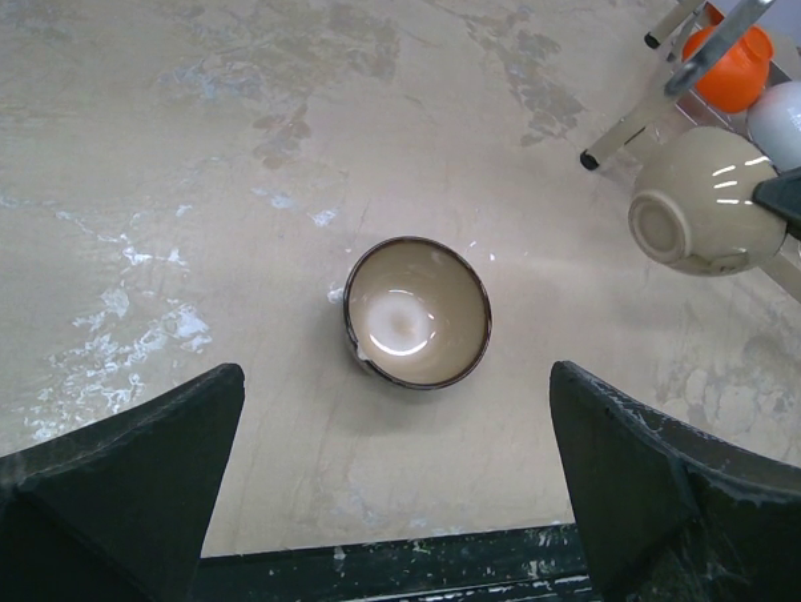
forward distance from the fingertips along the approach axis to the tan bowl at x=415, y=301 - 19 cm
